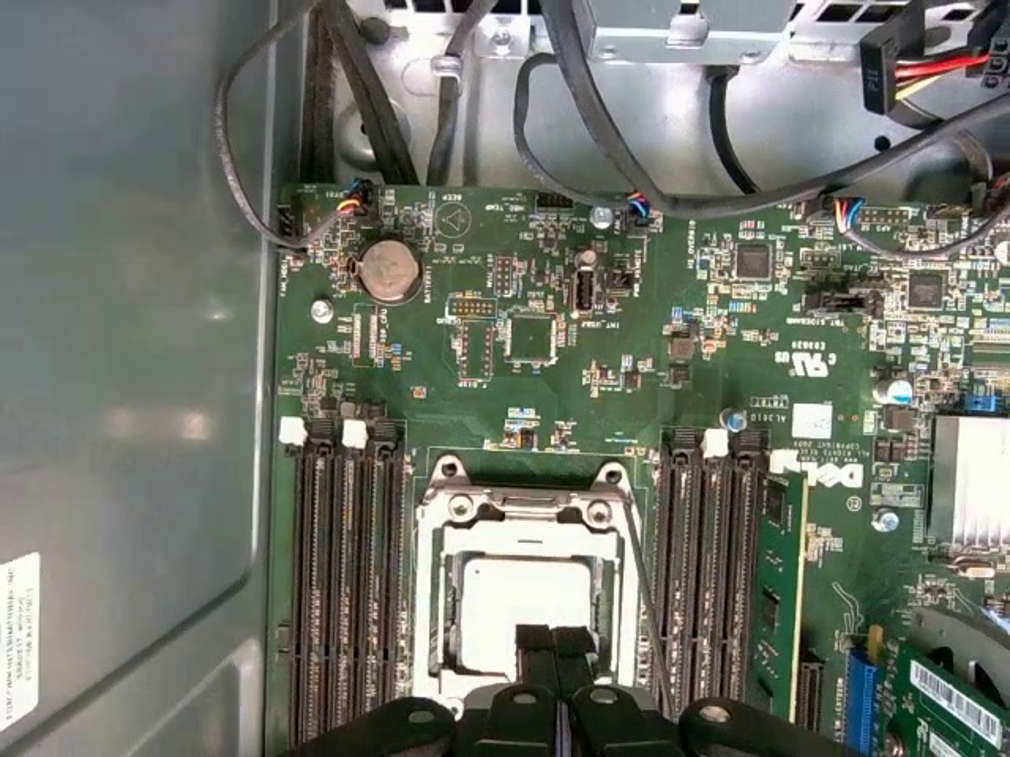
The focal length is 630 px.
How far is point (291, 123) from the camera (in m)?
0.220
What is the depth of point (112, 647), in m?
0.139
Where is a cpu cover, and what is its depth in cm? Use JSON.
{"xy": [529, 513], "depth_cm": 20.9}
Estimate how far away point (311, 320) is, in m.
0.216
